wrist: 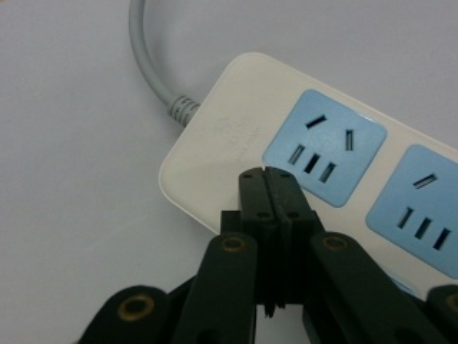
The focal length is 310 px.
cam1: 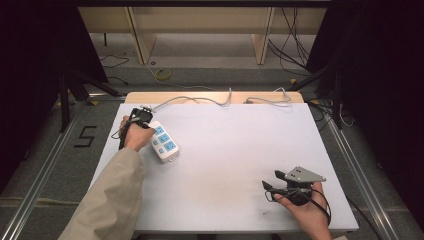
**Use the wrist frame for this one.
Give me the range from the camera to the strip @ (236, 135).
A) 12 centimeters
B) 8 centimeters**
A)

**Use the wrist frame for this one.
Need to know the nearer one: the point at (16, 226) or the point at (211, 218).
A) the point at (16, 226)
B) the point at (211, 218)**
B)

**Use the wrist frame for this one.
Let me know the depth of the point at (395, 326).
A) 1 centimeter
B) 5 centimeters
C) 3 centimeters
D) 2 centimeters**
B)

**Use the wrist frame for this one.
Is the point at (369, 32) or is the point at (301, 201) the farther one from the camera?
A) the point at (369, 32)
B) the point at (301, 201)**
A)

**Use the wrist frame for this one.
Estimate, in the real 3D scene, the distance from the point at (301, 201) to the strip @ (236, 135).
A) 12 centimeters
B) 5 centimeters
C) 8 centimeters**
B)

